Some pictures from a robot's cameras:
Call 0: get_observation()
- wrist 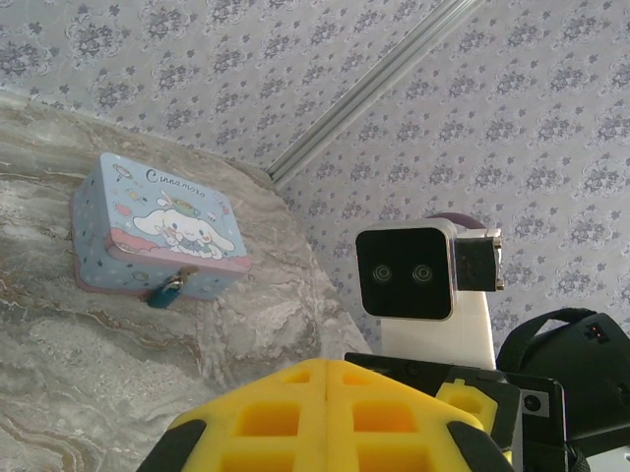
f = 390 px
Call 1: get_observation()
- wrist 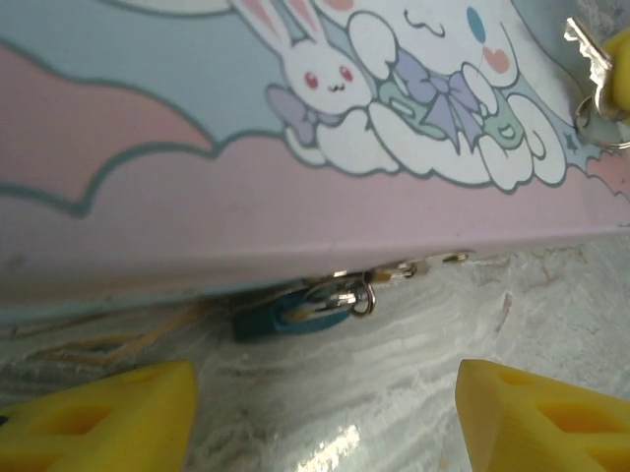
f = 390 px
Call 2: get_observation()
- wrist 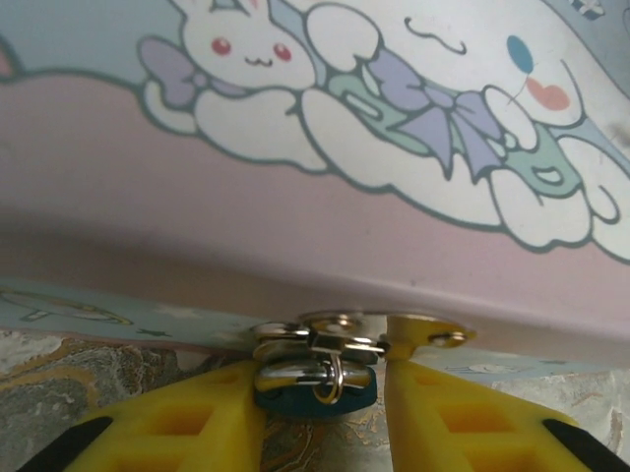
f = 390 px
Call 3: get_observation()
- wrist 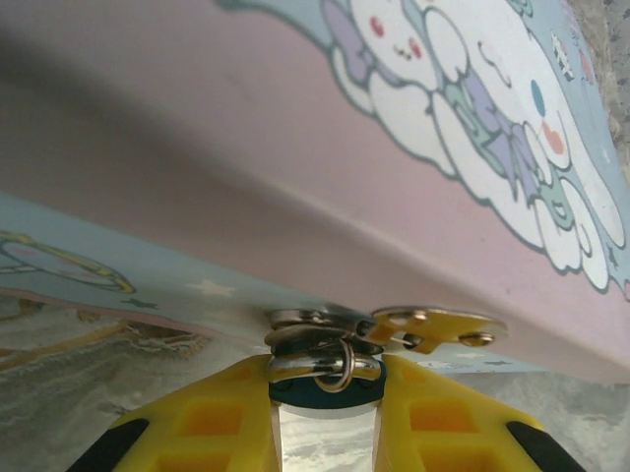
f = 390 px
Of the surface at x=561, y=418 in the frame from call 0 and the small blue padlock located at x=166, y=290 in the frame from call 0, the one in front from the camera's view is the surface at x=561, y=418 in the frame from call 0.
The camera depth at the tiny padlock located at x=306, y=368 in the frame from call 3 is 77 mm.
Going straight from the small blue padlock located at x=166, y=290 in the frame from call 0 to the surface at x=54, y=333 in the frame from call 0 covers 109 mm.
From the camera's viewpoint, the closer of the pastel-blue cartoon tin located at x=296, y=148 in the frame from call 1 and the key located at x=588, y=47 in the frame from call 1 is the pastel-blue cartoon tin.
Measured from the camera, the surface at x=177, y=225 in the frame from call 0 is 418 mm away.
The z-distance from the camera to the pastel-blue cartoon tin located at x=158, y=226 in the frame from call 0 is 396 mm.
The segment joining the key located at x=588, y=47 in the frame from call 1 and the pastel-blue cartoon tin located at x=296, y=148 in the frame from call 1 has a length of 88 mm.
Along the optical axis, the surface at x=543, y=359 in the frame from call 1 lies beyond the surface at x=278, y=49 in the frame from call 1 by 145 mm.
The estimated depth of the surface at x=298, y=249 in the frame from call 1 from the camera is 41 mm.
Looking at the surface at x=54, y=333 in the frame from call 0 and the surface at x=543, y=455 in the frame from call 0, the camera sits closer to the surface at x=543, y=455 in the frame from call 0.
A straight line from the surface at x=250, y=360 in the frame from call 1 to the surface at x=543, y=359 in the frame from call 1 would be 157 mm long.
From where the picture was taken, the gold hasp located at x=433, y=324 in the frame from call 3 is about 67 mm away.
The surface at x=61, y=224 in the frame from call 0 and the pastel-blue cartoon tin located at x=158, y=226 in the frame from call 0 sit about 104 mm from each other.
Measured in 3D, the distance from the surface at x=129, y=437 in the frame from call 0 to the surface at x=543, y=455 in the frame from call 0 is 319 mm.
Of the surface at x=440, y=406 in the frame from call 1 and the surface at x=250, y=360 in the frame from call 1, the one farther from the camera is the surface at x=440, y=406 in the frame from call 1.
